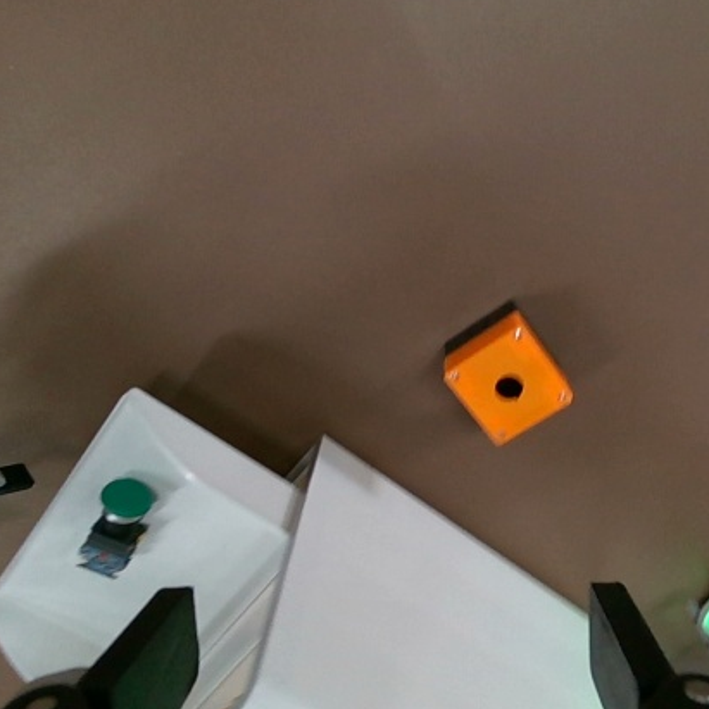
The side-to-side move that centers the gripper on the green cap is 23 centimetres left.
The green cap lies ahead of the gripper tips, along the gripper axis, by 34 centimetres.
